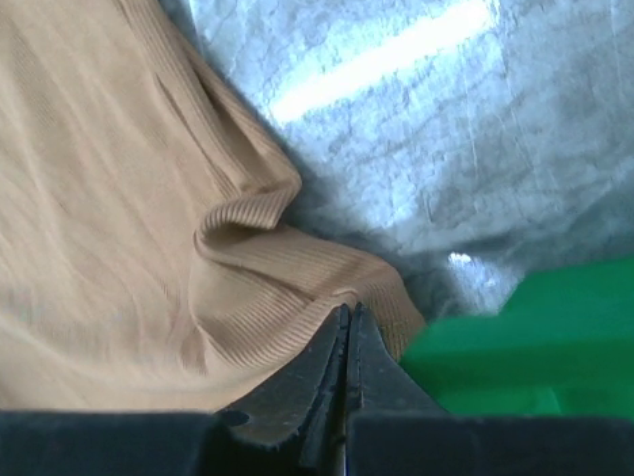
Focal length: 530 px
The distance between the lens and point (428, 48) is 14.1 centimetres.
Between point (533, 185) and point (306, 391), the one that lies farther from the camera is point (533, 185).
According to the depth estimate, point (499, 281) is 15.7 centimetres from the camera.
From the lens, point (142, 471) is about 3.2 centimetres away.
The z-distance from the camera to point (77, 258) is 26.1 centimetres.
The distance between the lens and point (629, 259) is 13.2 centimetres.
